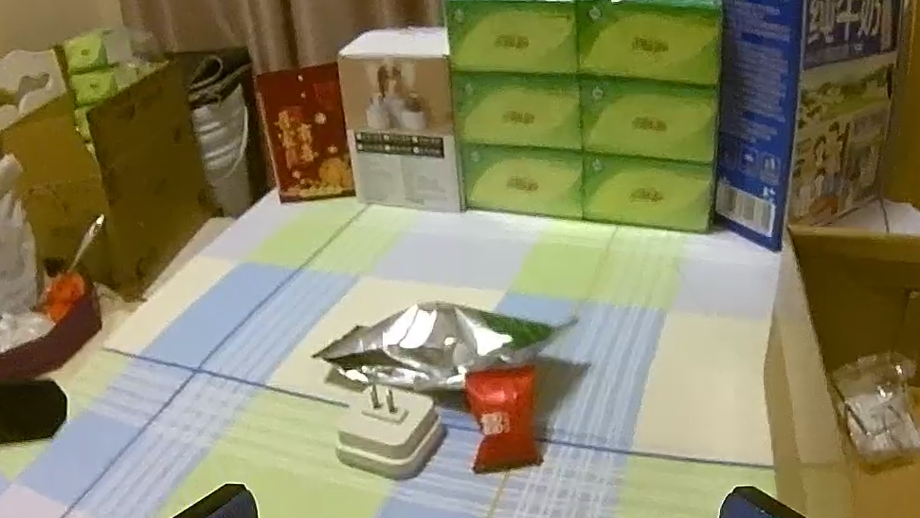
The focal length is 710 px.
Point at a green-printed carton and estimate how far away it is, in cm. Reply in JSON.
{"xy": [651, 30], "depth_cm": 60.4}
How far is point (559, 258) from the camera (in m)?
0.695
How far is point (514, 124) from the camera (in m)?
0.709
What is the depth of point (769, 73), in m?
0.593
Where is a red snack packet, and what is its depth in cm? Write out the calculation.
Position in the image: (498, 395)
Opposite edges: (498, 368), (508, 468)
Size in pixels = √((508 - 498)² + (468 - 368)²) = 100 px
Physical size ≈ 6.7 cm
Depth = focal length × physical size / size in pixels = 710 × 6.7 / 100 = 47.6 cm
